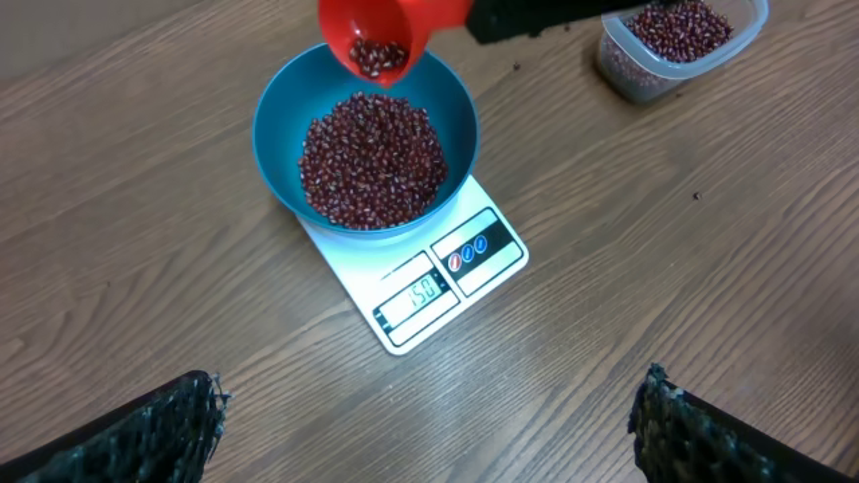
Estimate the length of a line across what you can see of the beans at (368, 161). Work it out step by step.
True span ≈ 12.3 cm
Edge pixels: (302, 184), (438, 138)
Span in the image = √((438 - 302)² + (184 - 138)²) = 144 px
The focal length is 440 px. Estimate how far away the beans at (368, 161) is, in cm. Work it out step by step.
Distance = focal length · true span / span in the image = 440 · 12.3 / 144 = 37.6 cm
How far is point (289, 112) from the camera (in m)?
0.355
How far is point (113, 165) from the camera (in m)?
0.410
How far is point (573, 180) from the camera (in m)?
0.436
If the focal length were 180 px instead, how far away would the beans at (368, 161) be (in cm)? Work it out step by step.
Distance = focal length · true span / span in the image = 180 · 12.3 / 144 = 15.4 cm
